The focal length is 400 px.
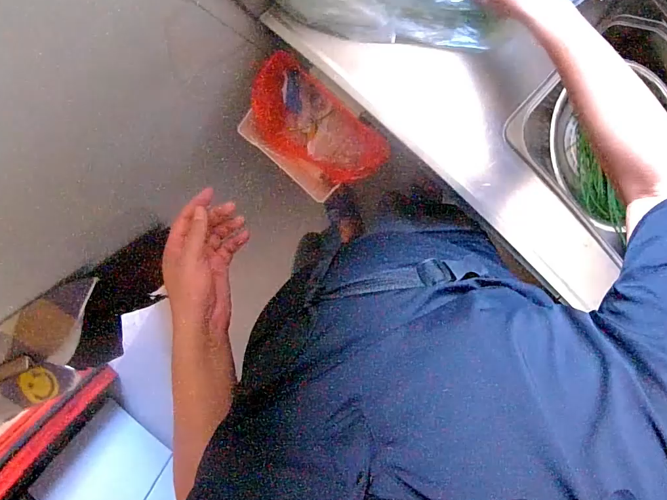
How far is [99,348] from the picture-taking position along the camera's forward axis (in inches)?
28.39

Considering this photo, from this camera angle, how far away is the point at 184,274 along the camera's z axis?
399 millimetres

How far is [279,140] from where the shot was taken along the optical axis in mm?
719

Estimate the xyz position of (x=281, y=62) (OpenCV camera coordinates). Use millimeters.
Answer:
(-98, -317, 634)

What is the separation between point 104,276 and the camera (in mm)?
682

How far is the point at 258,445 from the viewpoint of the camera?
9.68 inches

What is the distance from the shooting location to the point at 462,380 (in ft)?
0.731

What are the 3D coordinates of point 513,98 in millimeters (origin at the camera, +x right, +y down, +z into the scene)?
(265, -228, 532)

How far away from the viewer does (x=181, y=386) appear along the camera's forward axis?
0.391 meters

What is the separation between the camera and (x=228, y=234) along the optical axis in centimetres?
46.0

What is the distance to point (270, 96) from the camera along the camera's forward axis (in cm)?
67.6
